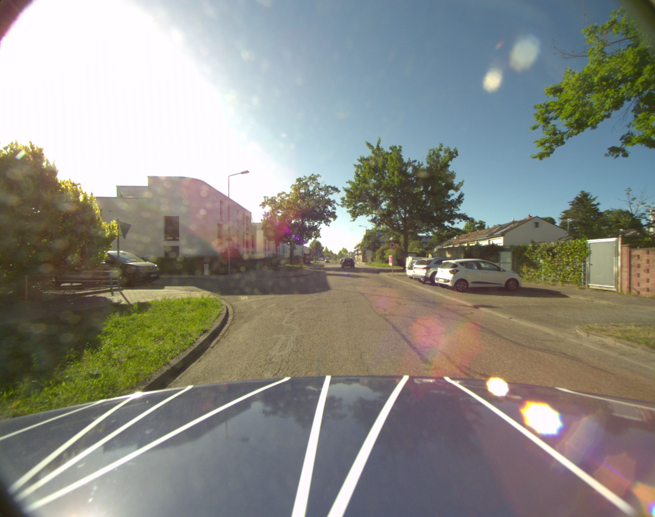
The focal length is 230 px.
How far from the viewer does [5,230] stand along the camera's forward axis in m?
6.12

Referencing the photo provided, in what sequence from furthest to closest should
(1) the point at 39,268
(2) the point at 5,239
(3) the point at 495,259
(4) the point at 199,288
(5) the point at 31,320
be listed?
(3) the point at 495,259 → (4) the point at 199,288 → (1) the point at 39,268 → (2) the point at 5,239 → (5) the point at 31,320

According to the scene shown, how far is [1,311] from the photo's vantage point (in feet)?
20.2

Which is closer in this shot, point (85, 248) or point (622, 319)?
point (622, 319)

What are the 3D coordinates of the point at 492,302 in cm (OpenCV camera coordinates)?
(687, 176, 967)

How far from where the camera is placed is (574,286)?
10.6 m

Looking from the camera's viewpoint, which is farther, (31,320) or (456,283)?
(456,283)

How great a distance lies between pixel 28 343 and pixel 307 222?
109 feet

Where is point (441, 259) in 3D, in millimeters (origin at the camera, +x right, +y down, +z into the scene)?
(11983, -206, 24479)

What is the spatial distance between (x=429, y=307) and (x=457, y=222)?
44.5 feet

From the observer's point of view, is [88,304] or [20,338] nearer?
[20,338]

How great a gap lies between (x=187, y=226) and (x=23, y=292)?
1646 cm

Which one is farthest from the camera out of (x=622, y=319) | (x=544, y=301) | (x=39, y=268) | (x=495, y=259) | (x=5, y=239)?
(x=495, y=259)

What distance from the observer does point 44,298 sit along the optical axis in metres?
8.00

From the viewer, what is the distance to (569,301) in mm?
9376

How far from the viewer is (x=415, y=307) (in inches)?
338

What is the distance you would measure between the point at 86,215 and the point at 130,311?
4.54m

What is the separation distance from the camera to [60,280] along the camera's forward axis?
797cm

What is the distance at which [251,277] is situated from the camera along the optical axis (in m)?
18.3

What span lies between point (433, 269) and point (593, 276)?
6.29 metres

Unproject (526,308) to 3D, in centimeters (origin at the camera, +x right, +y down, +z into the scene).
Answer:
(735, 177, 854)

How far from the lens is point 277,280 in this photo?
16056mm

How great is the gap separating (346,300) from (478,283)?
6153mm
